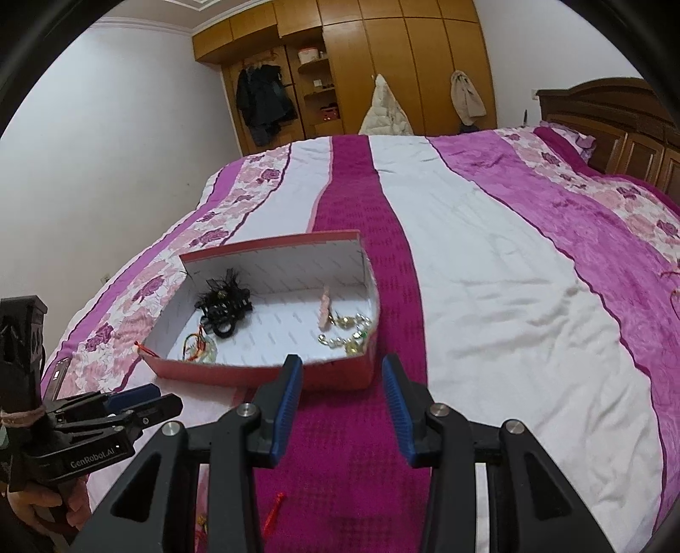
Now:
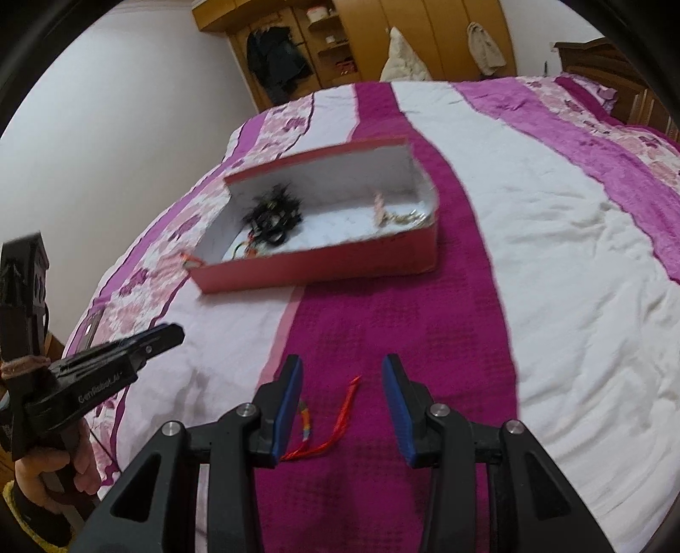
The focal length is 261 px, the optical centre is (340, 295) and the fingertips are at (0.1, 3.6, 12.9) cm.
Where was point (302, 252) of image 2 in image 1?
[241, 368]
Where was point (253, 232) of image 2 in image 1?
[205, 318]
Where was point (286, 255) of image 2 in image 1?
[226, 368]
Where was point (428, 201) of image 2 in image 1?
[374, 306]
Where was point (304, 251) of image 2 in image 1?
[243, 368]
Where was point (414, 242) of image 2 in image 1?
[346, 368]
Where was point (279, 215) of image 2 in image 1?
[229, 304]
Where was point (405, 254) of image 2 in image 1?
[338, 377]
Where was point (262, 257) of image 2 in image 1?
[206, 364]
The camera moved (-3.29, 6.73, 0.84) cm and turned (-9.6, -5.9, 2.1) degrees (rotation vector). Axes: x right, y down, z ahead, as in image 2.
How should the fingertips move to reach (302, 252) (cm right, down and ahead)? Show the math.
Match in image 1: (241, 368)
Lens distortion: too large to triangulate
Depth ≈ 22.1 cm
Right of the camera = (x − centre x) × depth / focal length = (302 − 340) × 22.1 / 261 = -3.2 cm
Down from the camera = (y − centre y) × depth / focal length = (252 − 295) × 22.1 / 261 = -3.6 cm
Offset = (right, down, depth) − fingertips = (-3.2, -3.6, 22.1) − (0.1, 3.6, 12.9) = (-3.3, -7.2, 9.2) cm
Between the fingers? no
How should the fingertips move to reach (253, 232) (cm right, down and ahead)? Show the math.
Match in image 1: (205, 318)
Lens distortion: too large to triangulate
Depth ≈ 33.5 cm
Right of the camera ≈ -11.8 cm
Down from the camera ≈ -8.5 cm
Offset = (right, down, depth) − fingertips = (-11.8, -8.5, 33.5) − (0.1, 3.6, 12.9) = (-11.9, -12.1, 20.6) cm
Between the fingers? no
